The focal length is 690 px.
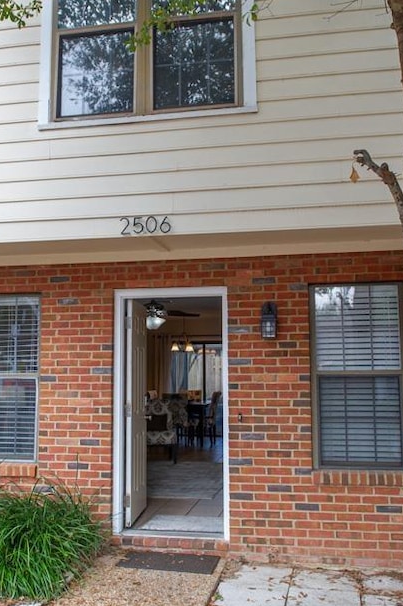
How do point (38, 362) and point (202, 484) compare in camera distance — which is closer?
point (38, 362)

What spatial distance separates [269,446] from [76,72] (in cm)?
351

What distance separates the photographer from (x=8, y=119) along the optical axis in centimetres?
551

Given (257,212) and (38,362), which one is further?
(38,362)

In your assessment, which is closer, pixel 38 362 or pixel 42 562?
pixel 42 562

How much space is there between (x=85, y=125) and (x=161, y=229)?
1.06 m

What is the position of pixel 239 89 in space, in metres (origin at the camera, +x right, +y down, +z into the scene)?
(0.29, -1.65, 5.30)

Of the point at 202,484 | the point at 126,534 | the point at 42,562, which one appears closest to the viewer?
the point at 42,562

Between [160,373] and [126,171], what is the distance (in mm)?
10749

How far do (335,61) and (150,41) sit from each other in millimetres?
1441

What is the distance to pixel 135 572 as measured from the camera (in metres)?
5.46

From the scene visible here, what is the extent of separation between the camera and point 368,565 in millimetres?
5675

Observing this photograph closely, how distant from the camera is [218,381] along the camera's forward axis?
17.9 meters

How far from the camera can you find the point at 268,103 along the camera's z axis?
518 centimetres

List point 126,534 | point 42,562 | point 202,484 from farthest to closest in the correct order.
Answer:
point 202,484 → point 126,534 → point 42,562

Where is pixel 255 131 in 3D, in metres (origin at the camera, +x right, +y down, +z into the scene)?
(0.40, -1.29, 5.16)

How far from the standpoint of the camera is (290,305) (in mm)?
5919

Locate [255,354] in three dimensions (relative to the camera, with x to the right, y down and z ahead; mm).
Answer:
(456, 435, 5930)

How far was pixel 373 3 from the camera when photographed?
206 inches

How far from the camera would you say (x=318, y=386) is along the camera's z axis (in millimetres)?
5953

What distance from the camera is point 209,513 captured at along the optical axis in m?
7.01

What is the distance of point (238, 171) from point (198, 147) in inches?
14.3

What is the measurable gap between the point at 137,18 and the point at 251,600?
4516 millimetres
